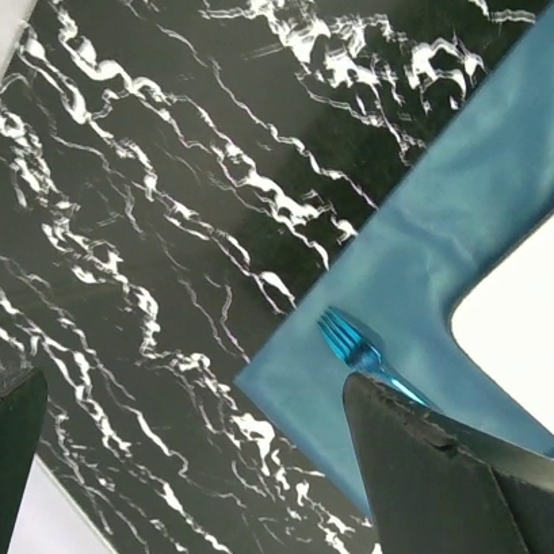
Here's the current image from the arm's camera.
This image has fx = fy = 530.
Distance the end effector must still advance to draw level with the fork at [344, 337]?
159 millimetres

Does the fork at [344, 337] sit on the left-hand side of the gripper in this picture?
No

